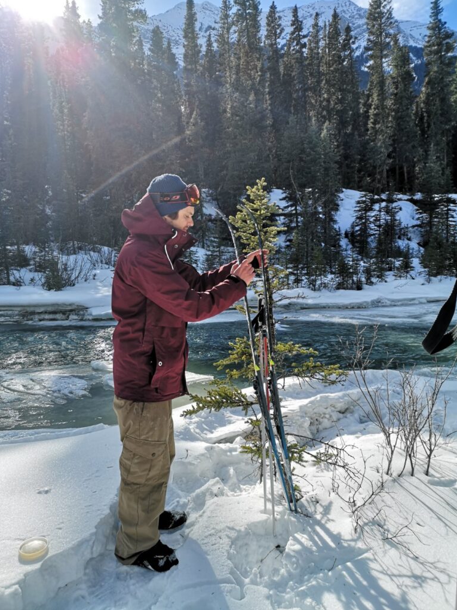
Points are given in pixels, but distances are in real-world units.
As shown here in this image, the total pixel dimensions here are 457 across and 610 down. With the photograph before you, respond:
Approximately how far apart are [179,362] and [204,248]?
27936 millimetres

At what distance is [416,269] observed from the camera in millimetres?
26569

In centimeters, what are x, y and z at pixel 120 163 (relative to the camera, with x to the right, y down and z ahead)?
(-837, -1099, 2891)

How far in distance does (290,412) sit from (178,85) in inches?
1723

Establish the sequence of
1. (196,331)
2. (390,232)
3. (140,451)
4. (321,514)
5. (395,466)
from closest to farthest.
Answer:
(140,451) → (321,514) → (395,466) → (196,331) → (390,232)

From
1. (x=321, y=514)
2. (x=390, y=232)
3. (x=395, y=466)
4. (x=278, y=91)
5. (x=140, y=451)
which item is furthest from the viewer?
(x=278, y=91)

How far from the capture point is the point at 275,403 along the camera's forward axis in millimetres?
2486

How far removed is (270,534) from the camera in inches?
95.7

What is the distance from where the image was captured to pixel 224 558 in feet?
7.41

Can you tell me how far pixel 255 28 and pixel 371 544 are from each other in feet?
184

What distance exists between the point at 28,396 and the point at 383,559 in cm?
686

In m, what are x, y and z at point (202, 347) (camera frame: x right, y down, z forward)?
(-0.78, 1.29, 11.24)

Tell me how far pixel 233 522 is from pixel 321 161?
112 feet

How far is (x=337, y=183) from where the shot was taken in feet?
112

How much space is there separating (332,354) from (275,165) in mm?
33061

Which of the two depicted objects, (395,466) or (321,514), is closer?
(321,514)

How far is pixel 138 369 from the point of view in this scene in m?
2.18

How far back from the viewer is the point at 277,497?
9.44 feet

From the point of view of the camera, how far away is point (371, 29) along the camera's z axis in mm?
40052

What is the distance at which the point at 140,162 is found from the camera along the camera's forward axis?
2843 cm

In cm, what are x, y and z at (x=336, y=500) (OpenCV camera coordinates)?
(81, 146, 277)
